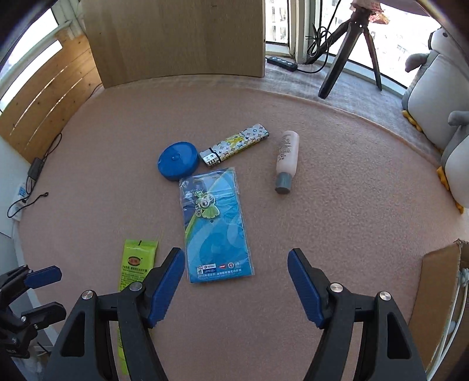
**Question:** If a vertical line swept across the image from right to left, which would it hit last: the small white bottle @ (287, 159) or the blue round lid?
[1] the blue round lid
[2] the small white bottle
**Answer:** [1] the blue round lid

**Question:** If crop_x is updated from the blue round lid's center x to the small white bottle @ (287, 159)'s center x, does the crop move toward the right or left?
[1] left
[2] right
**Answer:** [2] right

